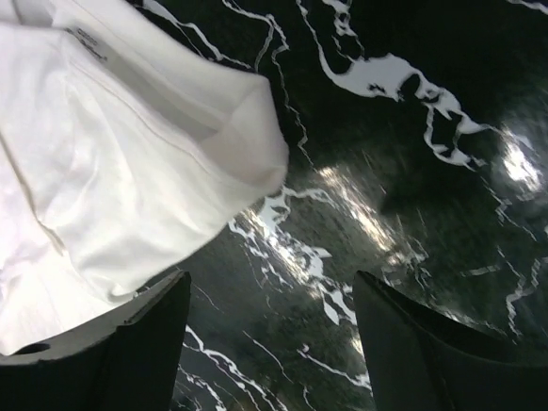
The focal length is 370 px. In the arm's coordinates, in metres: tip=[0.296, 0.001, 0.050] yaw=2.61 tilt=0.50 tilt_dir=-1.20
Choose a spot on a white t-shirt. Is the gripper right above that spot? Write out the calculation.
White t-shirt: at (119, 146)
Going straight down, the gripper lands at: (305, 226)
Offset right in the picture ≈ -0.094 m
Offset up in the picture ≈ 0.034 m
Picture right, in the arm's axes = (cos(yaw), sin(yaw)) = (cos(2.61), sin(2.61)) = (-0.862, 0.507)
Picture up, in the arm's axes = (-sin(yaw), cos(yaw)) = (-0.507, -0.862)
Move = offset right × picture right + offset up × picture up = -0.094 × (-0.862, 0.507) + 0.034 × (-0.507, -0.862) = (0.064, -0.077) m
New position = tip + move = (0.296, 0.001) + (0.064, -0.077) = (0.360, -0.076) m
Distance to move = √(0.064² + (-0.077)²) = 0.100 m
Lined up (within 0.02 m)? 0.100 ≥ 0.02, so no
